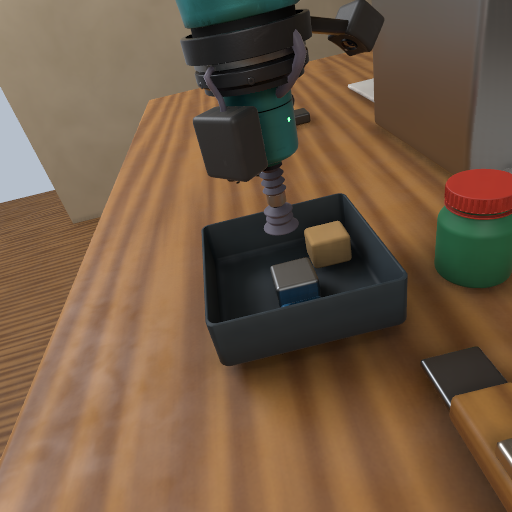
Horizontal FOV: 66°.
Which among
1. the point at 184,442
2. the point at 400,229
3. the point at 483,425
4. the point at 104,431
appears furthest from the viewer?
the point at 400,229

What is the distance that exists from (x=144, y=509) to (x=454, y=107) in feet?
1.709

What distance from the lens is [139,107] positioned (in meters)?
2.331

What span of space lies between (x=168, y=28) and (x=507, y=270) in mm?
2285

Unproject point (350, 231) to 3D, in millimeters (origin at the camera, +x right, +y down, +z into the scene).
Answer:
(103, -27, 431)

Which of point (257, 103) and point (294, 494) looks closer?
point (257, 103)

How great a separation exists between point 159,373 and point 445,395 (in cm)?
23.0

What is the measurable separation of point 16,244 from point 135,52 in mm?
1438

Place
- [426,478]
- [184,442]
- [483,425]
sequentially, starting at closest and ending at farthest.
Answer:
1. [483,425]
2. [426,478]
3. [184,442]

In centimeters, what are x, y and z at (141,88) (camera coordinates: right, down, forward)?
(-66.1, -96.7, 227.7)

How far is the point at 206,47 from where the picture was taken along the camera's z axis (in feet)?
0.621

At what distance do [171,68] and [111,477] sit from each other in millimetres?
2342

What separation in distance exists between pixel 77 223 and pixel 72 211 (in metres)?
0.086

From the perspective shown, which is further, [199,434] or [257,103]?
[199,434]

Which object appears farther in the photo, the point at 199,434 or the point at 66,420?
the point at 66,420

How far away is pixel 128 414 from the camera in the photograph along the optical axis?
322mm

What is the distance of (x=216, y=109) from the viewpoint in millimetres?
218

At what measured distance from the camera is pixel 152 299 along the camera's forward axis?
443 mm

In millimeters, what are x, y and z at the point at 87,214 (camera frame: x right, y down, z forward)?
(-1131, -279, 2649)

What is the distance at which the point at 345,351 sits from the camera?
13.04 inches

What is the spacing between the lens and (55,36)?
2085 millimetres

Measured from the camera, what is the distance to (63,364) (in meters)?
0.386

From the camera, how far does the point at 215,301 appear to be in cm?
37.1
